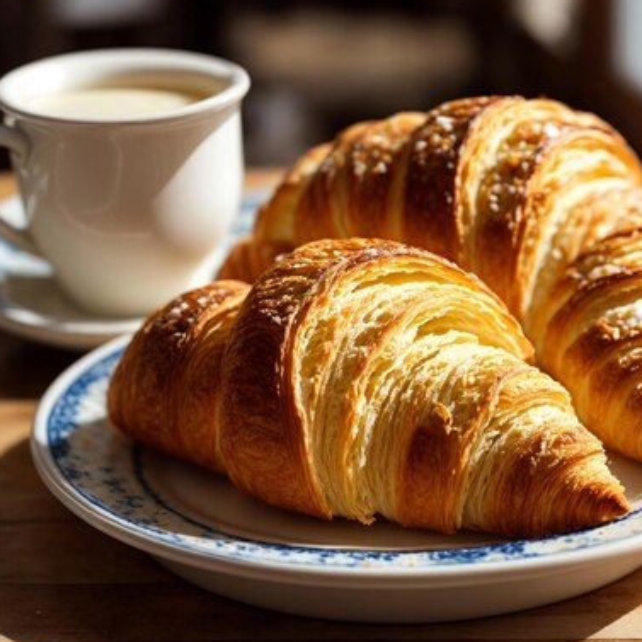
Can you tell how far the white ceramic plate at [380, 549] is from the camera?
Answer:
~0.662 m
Any idea how wide the croissant at [365, 394] is?
Answer:
~0.079 m
What's the physical length of the croissant at [365, 394]?
Answer:
~0.136 m
How far off is the croissant at [365, 394] from whoever took this picture?
Answer:
~0.658 m
